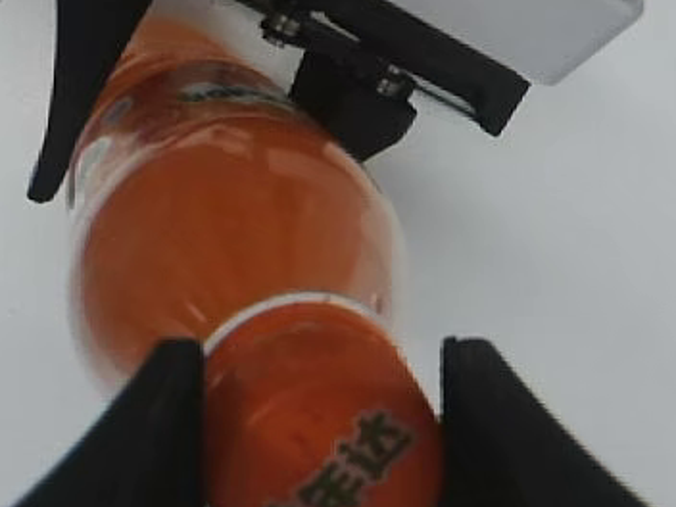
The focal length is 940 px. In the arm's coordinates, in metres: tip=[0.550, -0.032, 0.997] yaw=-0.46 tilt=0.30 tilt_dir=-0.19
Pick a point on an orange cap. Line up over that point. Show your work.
Orange cap: at (321, 467)
Spot straight below the gripper: (325, 417)
Offset right in the picture ≈ -0.004 m
Offset up in the picture ≈ 0.001 m
Picture right, in the arm's axes = (cos(yaw), sin(yaw)) = (cos(-0.46), sin(-0.46)) = (0.896, -0.444)
Picture up, in the arm's axes = (-sin(yaw), cos(yaw)) = (0.444, 0.896)
Move = offset right × picture right + offset up × picture up = -0.004 × (0.896, -0.444) + 0.001 × (0.444, 0.896) = (-0.003, 0.003) m
Target = tip + move = (0.550, -0.032) + (-0.003, 0.003) = (0.547, -0.029) m
Length of the move = √((-0.003)² + 0.003²) = 0.004 m
Lined up before the move (within 0.02 m)? 0.004 < 0.02, so yes
